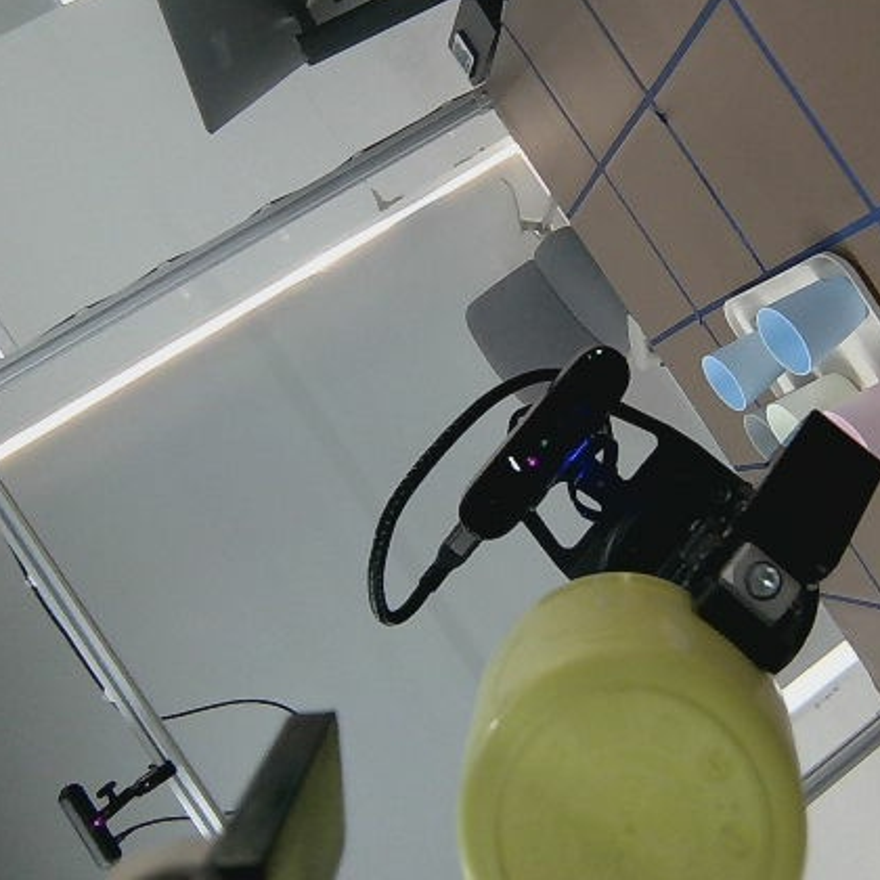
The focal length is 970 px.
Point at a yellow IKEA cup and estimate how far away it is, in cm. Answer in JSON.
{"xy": [629, 755], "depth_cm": 23.1}
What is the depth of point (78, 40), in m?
2.493
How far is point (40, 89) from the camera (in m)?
2.468
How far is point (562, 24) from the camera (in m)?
1.153
